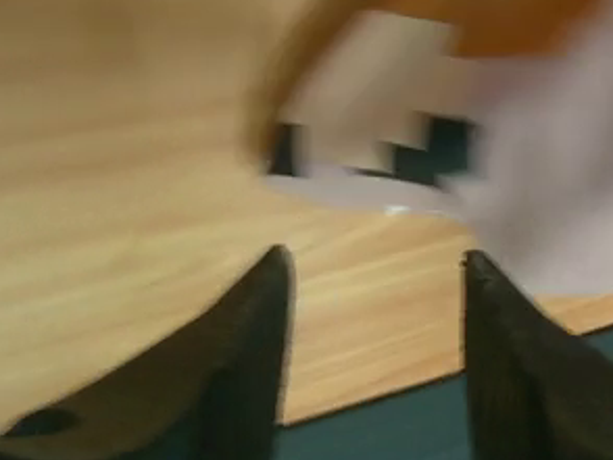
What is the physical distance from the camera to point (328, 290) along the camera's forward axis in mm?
241

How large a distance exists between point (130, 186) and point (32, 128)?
0.03 meters

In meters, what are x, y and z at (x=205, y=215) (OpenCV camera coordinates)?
(-0.025, -0.004, 0.209)

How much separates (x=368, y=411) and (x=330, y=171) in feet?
0.37

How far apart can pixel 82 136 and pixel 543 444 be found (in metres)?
0.14

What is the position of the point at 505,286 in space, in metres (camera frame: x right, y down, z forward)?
(0.031, 0.009, 0.124)

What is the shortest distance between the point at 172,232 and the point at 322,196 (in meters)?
0.04

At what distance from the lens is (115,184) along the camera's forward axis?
0.637ft

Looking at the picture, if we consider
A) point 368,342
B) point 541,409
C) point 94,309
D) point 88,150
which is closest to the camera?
point 541,409

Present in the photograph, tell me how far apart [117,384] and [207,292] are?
0.14m

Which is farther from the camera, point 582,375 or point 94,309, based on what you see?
point 94,309

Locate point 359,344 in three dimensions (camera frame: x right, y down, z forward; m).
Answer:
(0.017, 0.036, 0.262)

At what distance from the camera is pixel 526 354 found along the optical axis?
96 mm

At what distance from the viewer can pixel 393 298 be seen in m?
0.25

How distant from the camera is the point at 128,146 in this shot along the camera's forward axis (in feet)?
0.62

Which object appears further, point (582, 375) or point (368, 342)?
point (368, 342)

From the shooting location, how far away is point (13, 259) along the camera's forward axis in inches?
7.87

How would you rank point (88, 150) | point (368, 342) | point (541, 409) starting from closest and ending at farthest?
point (541, 409) < point (88, 150) < point (368, 342)

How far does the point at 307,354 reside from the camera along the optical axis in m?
0.26

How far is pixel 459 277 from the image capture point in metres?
0.26

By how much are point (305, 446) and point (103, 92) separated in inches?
6.12

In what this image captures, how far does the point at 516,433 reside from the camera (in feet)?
0.30

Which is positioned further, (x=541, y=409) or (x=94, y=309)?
(x=94, y=309)
